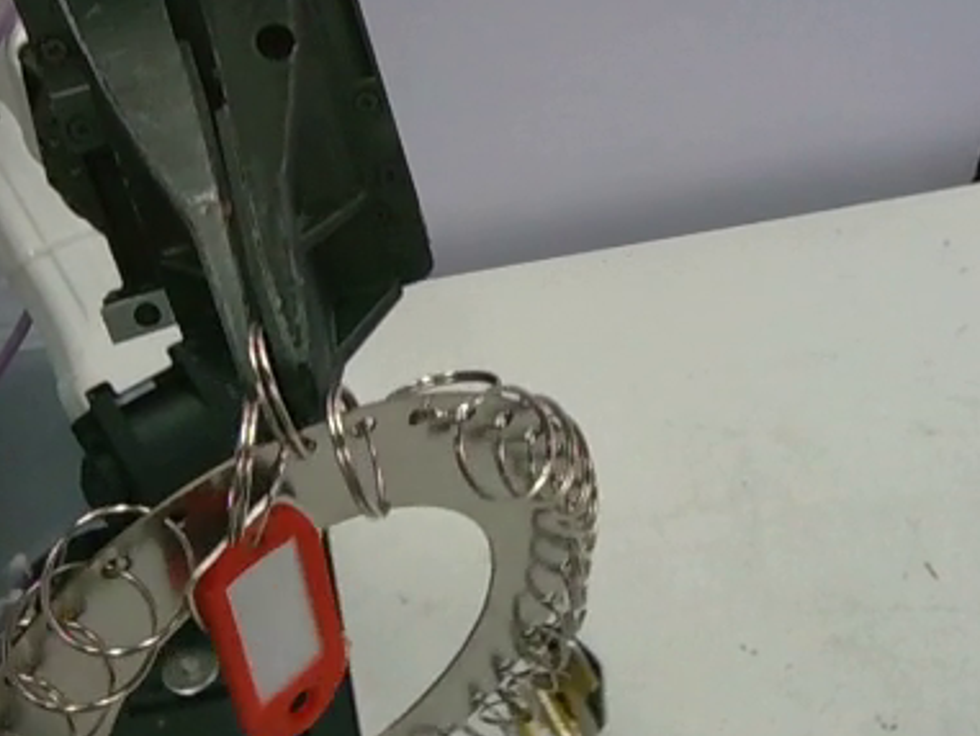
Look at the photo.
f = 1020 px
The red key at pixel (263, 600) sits 15.0 cm from the camera.
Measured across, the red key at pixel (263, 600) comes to 2.0 cm.
